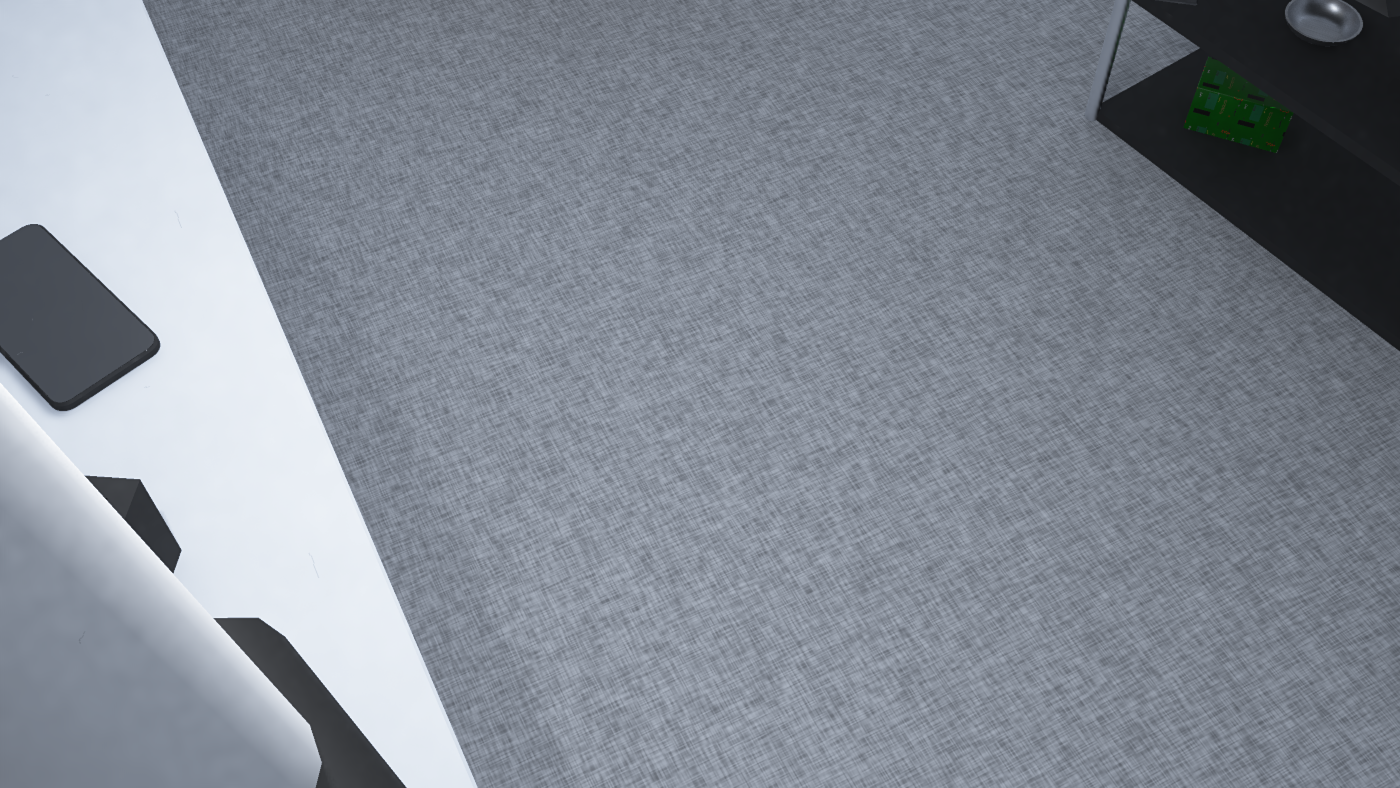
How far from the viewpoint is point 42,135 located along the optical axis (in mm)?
1050

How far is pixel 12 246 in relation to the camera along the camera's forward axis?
0.971m

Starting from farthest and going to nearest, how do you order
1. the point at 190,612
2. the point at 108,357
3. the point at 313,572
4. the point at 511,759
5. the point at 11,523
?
the point at 511,759
the point at 108,357
the point at 313,572
the point at 190,612
the point at 11,523

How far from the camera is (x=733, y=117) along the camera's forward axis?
6.435 ft

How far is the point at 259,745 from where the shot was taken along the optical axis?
44.5 centimetres

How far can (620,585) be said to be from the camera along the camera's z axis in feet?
4.988

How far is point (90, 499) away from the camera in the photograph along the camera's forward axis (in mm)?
358

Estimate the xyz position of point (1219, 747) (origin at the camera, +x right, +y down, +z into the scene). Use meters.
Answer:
(0.513, 0.349, 1.403)

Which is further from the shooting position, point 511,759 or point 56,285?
point 511,759

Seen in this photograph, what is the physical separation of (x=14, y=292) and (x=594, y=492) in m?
0.751

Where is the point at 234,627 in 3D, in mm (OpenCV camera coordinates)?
(-178, 89, 542)

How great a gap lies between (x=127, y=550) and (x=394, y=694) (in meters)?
0.425

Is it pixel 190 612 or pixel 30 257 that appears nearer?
pixel 190 612

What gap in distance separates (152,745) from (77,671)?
4.8cm

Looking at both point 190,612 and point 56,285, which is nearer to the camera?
point 190,612

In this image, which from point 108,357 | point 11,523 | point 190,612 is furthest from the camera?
point 108,357

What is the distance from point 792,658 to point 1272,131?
0.982m

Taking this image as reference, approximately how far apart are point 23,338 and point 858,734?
0.861 m

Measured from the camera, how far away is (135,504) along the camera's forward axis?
2.527ft

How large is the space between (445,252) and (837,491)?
60.4cm

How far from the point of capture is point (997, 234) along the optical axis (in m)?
1.823

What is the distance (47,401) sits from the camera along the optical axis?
89.5 centimetres

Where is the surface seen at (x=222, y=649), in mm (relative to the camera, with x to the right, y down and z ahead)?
(-144, 77, 429)
